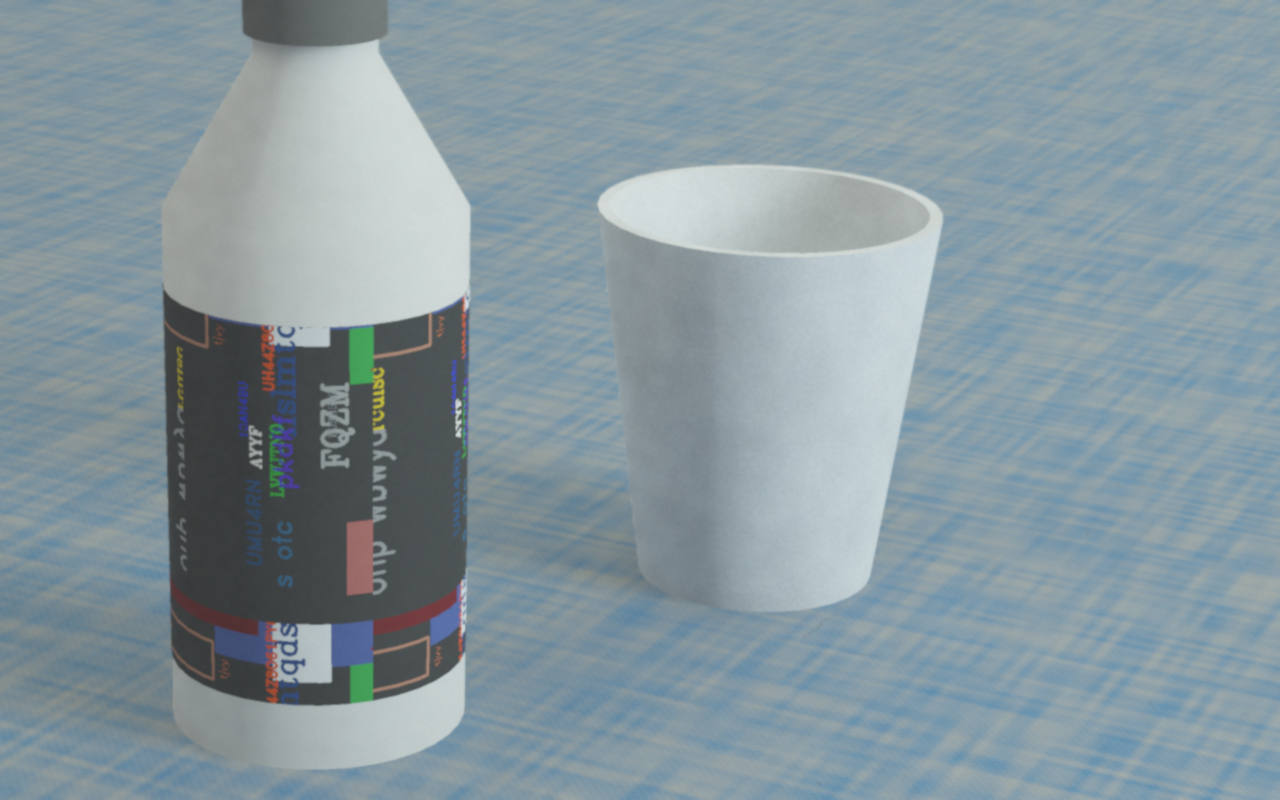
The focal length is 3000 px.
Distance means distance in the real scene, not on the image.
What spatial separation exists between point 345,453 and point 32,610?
13.6cm

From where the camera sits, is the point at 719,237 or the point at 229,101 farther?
the point at 719,237

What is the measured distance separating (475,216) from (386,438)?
0.445m

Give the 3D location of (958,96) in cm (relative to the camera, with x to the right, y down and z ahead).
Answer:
(13.4, -12.7, 125.9)

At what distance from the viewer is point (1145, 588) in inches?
29.53

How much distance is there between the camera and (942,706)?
0.680 m

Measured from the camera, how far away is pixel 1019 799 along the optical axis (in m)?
0.637

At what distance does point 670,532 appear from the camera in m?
0.729

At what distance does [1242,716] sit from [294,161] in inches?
9.84

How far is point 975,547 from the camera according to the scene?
77.3 centimetres

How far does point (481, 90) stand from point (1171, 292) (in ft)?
1.178

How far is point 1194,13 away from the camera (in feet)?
4.724

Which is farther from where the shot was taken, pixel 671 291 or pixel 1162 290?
pixel 1162 290

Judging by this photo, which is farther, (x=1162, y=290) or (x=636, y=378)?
(x=1162, y=290)

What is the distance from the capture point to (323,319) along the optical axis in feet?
1.994

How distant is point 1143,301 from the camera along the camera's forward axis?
3.232ft

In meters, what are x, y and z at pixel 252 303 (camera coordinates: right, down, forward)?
(-0.079, -0.020, 0.608)
